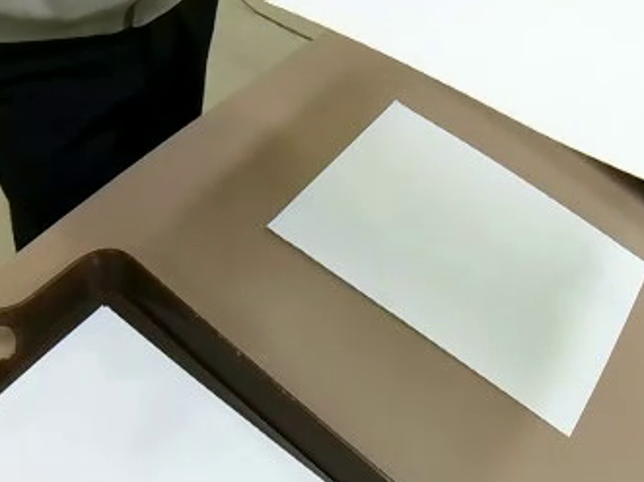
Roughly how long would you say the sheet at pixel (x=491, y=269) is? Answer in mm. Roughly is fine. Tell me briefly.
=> 294 millimetres.
